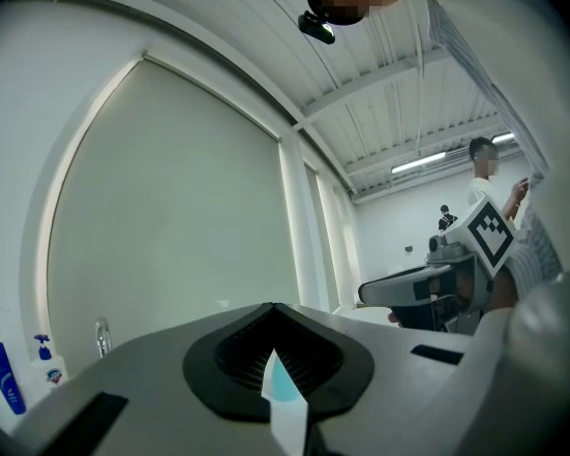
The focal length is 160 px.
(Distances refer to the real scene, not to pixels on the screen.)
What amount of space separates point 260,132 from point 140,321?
1.74 meters

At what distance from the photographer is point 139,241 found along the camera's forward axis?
0.48 metres

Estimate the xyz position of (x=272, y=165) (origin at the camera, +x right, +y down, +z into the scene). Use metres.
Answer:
(-0.119, -0.620, 1.482)

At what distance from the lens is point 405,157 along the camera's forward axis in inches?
100.56

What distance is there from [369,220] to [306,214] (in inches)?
129.17

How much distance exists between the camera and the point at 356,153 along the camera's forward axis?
8.622ft

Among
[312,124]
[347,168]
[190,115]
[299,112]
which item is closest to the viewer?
[190,115]

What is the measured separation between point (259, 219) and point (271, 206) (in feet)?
0.73

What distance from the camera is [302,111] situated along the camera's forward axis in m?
1.64

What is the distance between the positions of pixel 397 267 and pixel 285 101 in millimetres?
4216

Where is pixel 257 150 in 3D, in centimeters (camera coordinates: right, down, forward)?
(-25.1, -71.8, 133.0)

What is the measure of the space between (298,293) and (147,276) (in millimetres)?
1143

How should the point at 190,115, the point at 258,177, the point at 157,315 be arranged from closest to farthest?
the point at 157,315 < the point at 190,115 < the point at 258,177

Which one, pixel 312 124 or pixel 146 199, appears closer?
pixel 146 199

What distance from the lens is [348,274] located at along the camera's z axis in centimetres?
213.6

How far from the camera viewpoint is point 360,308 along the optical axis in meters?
1.64

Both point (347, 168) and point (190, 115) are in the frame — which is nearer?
point (190, 115)

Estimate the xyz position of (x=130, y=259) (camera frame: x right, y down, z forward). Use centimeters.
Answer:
(-59.9, 12.6, 44.3)

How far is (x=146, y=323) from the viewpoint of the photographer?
0.42 metres

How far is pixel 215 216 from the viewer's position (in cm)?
83.4

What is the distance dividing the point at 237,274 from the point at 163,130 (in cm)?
93.8

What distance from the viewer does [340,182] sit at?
3372 millimetres

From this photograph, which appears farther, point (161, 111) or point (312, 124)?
point (312, 124)
